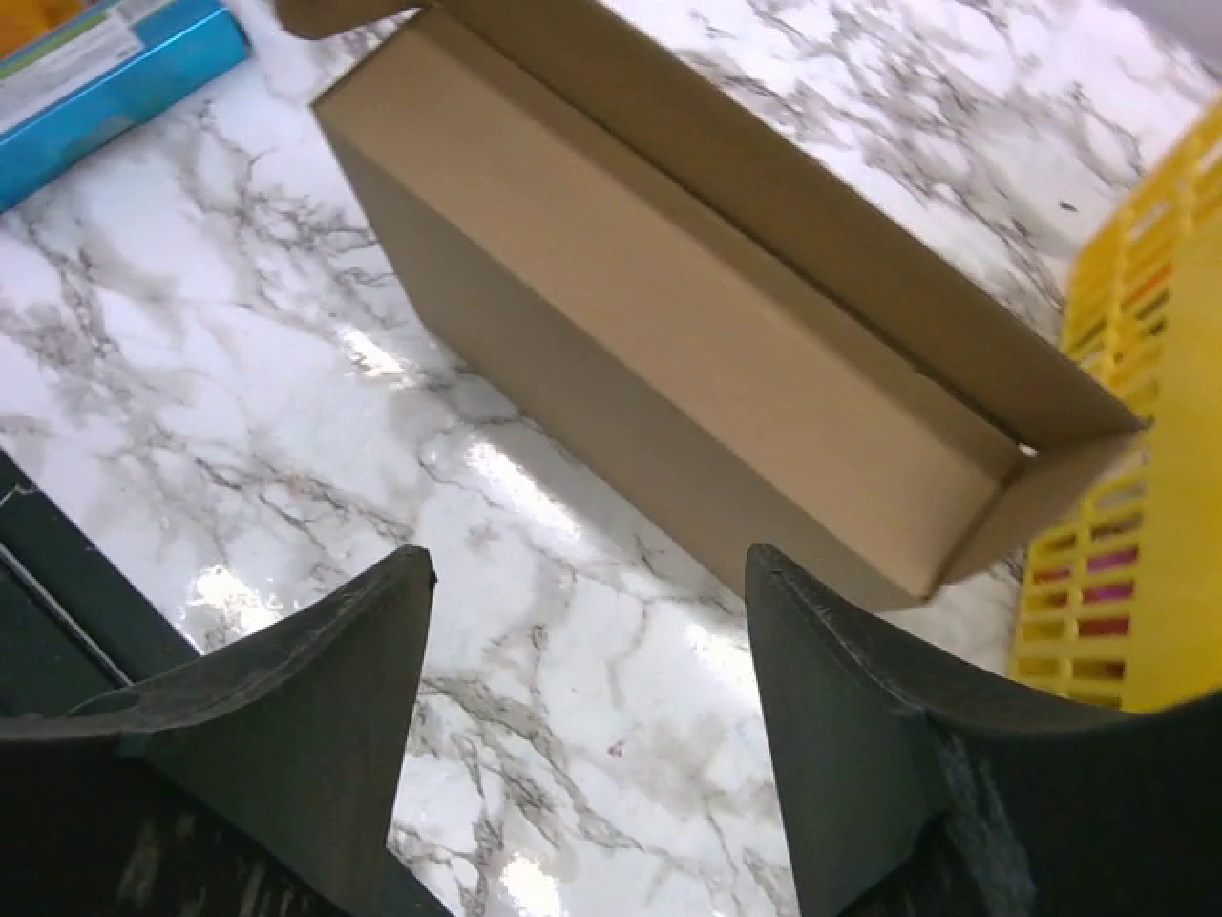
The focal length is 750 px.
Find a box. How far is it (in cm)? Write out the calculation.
Pixel: (774, 371)
Endpoints: (372, 54), (1002, 554)
Apparent size = √((1002 - 372)² + (554 - 54)²) = 804 px
Actual size ≈ 26.2 cm
Depth = focal length · actual size / apparent size = 750 · 26.2 / 804 = 24.4 cm
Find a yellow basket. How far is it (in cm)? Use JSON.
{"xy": [1121, 583], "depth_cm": 30.8}
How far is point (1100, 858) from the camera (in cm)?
4.6
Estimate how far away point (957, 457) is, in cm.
24.2
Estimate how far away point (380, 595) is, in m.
0.116
